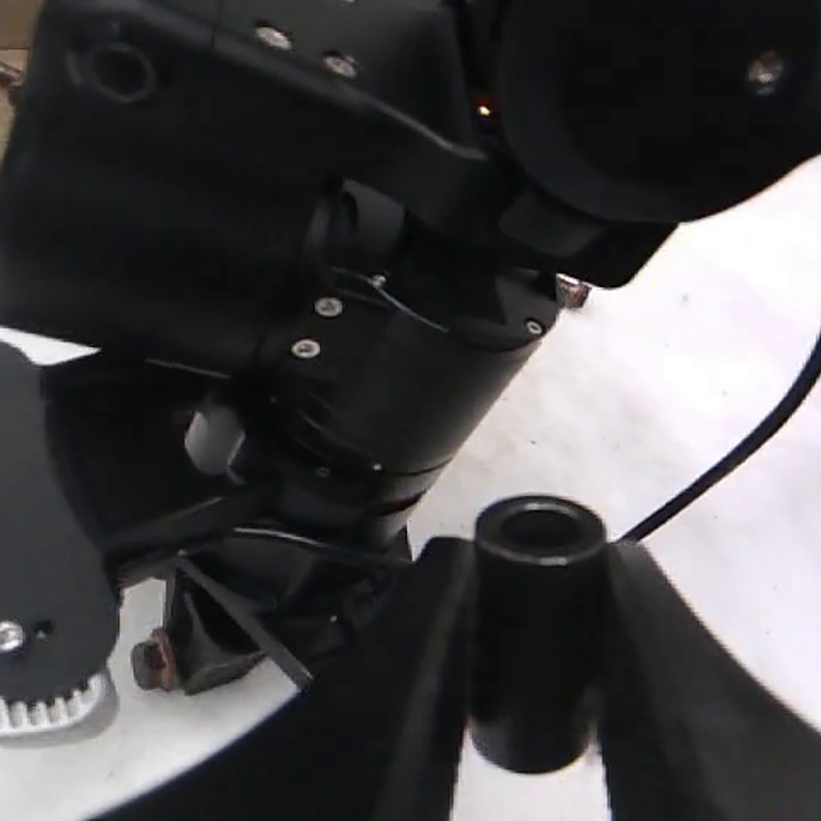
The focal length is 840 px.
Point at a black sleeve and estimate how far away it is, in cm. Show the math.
Location: (539, 657)
Edges: (537, 774), (542, 495)
Apparent size = √((542 - 537)² + (774 - 495)²) = 279 px
Physical size ≈ 3.7 cm
Distance = focal length × physical size / apparent size = 840 × 3.7 / 279 = 11.1 cm
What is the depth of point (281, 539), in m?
0.19
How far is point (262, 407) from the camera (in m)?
0.18
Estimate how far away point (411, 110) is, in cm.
13.6
